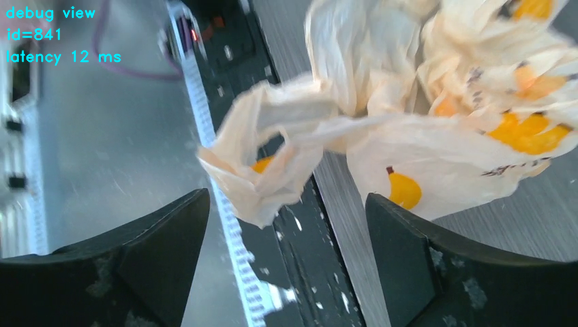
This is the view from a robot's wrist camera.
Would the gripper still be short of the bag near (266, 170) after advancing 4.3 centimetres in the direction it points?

No

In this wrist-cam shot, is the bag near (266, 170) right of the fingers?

No

